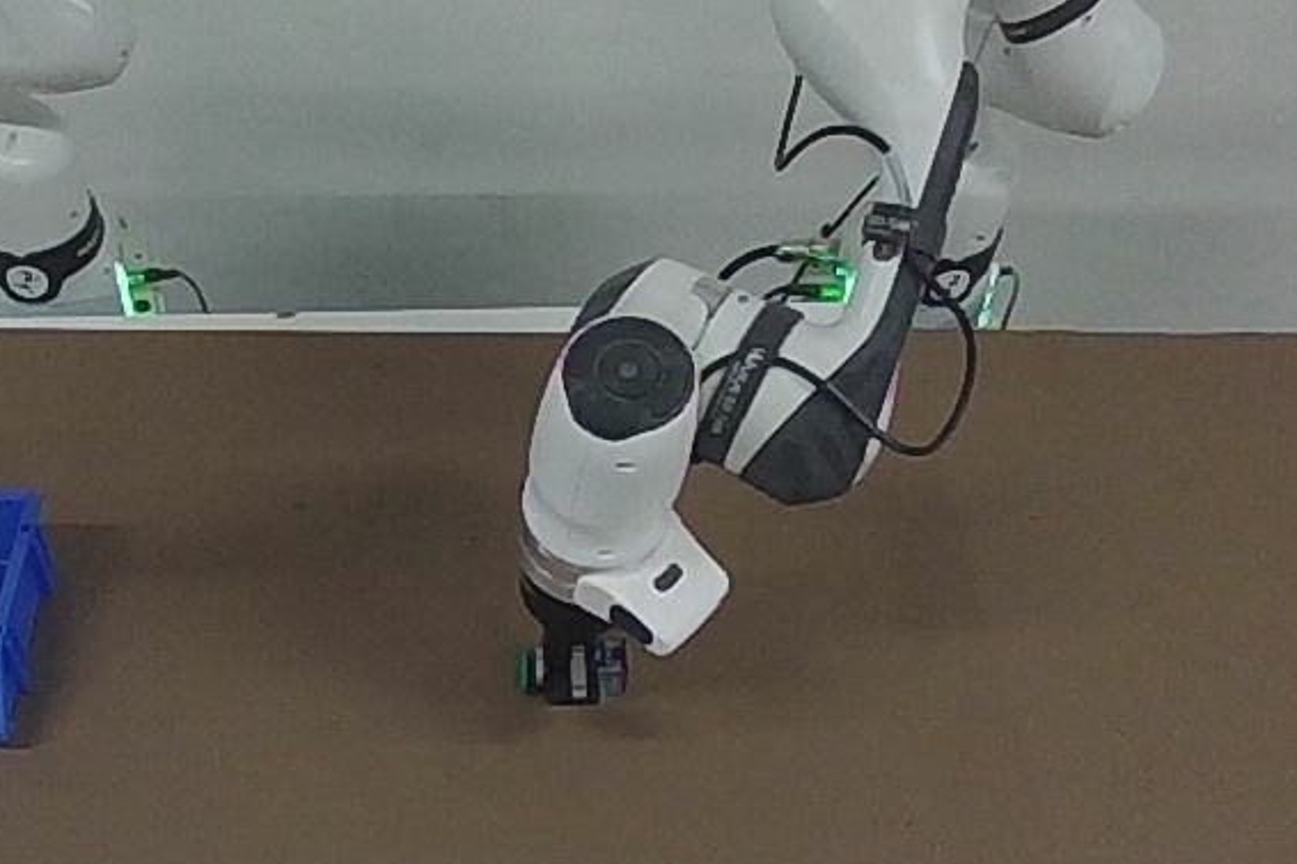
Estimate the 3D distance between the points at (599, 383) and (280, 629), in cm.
41.7
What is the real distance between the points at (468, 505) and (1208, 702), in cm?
57.2
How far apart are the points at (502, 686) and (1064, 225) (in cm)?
135.5
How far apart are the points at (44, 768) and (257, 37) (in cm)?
106.0
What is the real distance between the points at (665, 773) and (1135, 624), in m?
0.389
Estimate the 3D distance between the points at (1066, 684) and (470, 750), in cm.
44.2
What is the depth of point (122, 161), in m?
1.827
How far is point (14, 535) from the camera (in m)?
1.033
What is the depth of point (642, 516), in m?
0.772
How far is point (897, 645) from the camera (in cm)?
105.9
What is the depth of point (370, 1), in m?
1.655
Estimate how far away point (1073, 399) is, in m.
1.205
